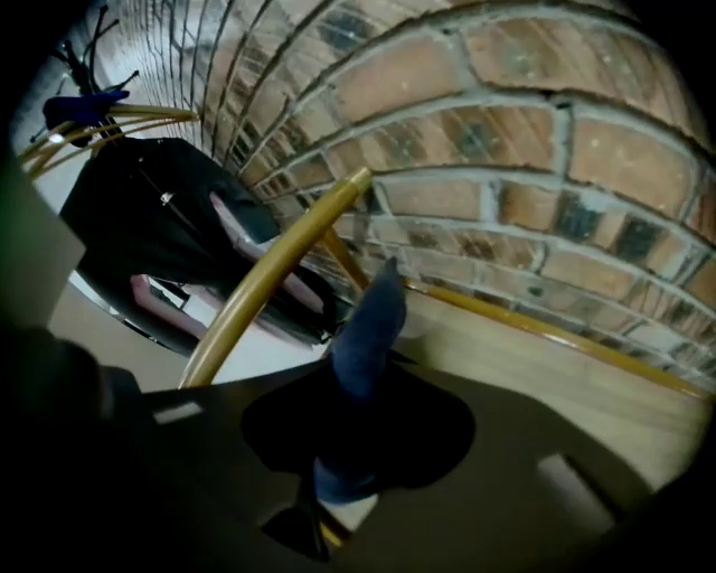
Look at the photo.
Tell me the distance from the viewpoint to the point at x=368, y=325. I need it in inches. No need to be exact.
It's roughly 4in from the lens.
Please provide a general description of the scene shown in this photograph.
The photograph is a strongly distorted wide-angle view with dark edges, showing a brick wall that appears to curve across the upper part of the scene. Yellowish-brown curved bars stand in front of the wall, and a large black item lies to the left. A dark surface with a blue, pointed object above it occupies the lower part of the view.
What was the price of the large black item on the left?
The price cannot be determined from the photograph.
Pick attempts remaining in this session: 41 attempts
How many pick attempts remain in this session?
41 attempts
